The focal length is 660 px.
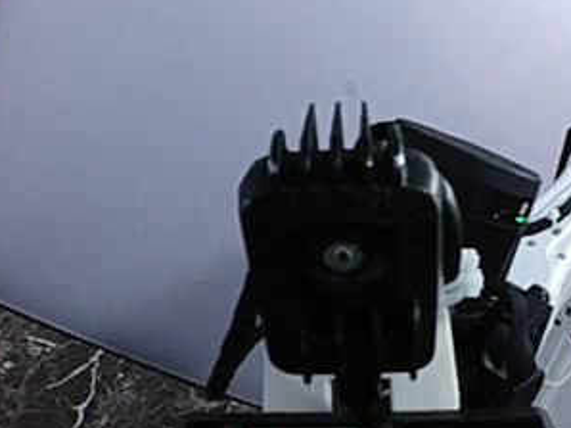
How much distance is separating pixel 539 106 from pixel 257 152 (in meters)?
0.335

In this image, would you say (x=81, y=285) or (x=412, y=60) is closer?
(x=412, y=60)

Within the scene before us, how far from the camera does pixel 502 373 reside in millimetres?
258

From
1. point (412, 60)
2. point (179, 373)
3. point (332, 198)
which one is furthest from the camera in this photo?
point (179, 373)

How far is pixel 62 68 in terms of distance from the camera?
78.9 centimetres

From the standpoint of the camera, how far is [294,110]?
2.492 feet

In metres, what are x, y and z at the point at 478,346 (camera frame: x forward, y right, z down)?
(0.254, 0.077, 0.053)

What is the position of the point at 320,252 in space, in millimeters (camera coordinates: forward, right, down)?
(122, 7, 7)

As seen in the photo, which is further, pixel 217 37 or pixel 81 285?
pixel 81 285

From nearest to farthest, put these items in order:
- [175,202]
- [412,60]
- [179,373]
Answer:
[412,60]
[175,202]
[179,373]

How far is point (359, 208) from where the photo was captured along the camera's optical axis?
4.53 inches

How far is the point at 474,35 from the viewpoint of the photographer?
70.9cm

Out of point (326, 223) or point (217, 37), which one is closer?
point (326, 223)

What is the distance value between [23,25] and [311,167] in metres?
0.787

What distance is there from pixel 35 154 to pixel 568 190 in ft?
2.193

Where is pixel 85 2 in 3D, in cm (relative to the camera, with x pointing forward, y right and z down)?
(76.3, -24.9, -26.0)

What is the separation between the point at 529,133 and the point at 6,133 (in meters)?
0.661

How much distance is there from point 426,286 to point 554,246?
0.247m

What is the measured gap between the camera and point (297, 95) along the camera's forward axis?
29.74 inches

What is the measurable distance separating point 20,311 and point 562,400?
73.1cm

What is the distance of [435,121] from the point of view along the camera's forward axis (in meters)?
0.739

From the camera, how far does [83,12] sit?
2.515 feet

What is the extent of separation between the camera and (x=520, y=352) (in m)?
0.270
